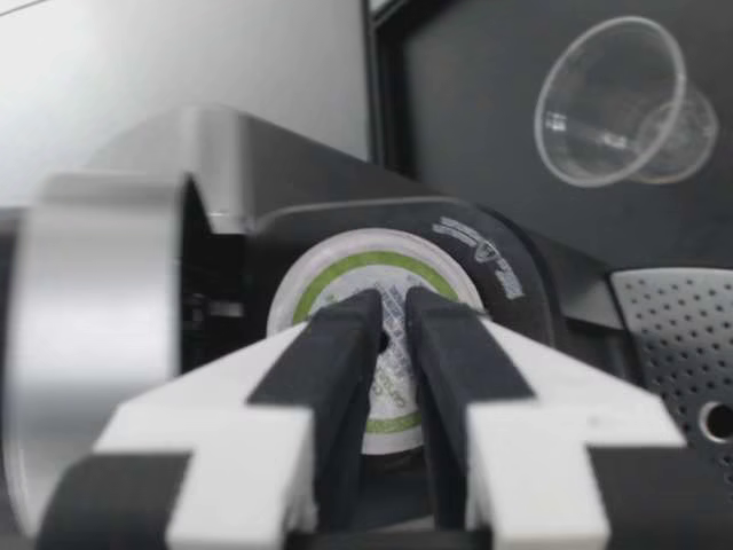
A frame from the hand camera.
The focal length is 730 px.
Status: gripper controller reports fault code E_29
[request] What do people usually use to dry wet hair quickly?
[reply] A hair dryer
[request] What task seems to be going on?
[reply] The gripper seems to be placing or picking up a round pod in a coffee machine.
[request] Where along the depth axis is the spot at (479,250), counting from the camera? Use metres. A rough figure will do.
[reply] About 0.19 meters.
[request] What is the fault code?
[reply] E_29
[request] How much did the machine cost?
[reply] The photo can't tell me what the machine cost.
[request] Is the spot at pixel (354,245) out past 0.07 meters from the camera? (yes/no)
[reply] Yes.
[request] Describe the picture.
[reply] A black and white gripper reaches over a round, green-ringed pod in a black and silver machine, with a clear plastic cup lying on a dark surface nearby.
